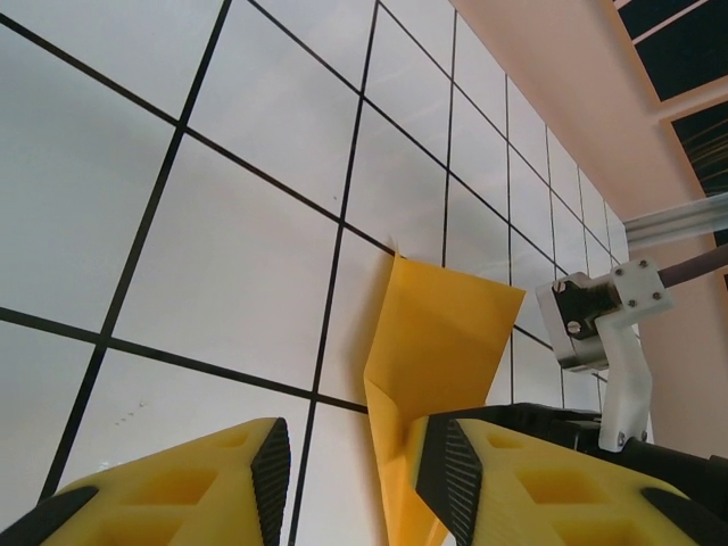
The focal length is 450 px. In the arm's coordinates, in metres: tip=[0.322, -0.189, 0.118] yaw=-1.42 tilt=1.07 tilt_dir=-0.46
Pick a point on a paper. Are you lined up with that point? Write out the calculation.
Paper: at (405, 383)
Spot straight below the gripper: (151, 435)
Gap right in the image ≈ 0.136 m
Gap up in the image ≈ 0.028 m
Image right, in the arm's axes = (cos(yaw), sin(yaw)) = (cos(-1.42), sin(-1.42)) = (0.150, -0.989)
Image up, in the arm's axes = (-sin(yaw), cos(yaw)) = (0.989, 0.150)
Move = gap right × image right + gap up × image up = 0.136 × (0.150, -0.989) + 0.028 × (0.989, 0.150) = (0.048, -0.130) m
New position = tip + move = (0.322, -0.189) + (0.048, -0.130) = (0.370, -0.319) m
Length of the move = √(0.048² + (-0.130)²) = 0.139 m
Lined up (within 0.02 m)? 0.139 ≥ 0.02, so no
